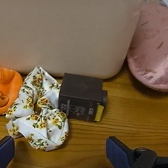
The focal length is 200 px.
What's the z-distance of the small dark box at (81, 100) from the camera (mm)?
178 millimetres.
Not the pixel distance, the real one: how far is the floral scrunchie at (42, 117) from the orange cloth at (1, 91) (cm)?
5.8 centimetres.
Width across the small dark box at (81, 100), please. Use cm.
4.4 centimetres.
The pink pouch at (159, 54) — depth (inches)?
8.1 inches.
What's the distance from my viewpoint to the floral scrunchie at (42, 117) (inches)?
6.7 inches.
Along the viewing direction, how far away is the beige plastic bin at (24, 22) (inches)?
6.9 inches.
